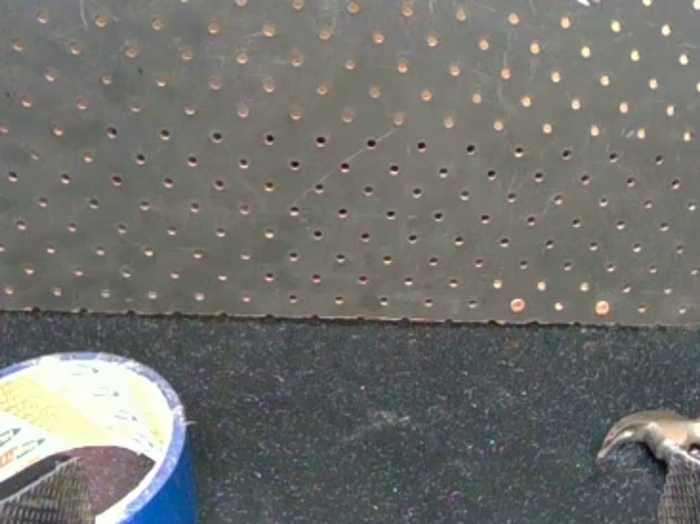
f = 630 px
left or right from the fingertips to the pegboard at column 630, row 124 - Right.
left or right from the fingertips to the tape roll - Left.
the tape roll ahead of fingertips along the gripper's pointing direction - 4.0 in.
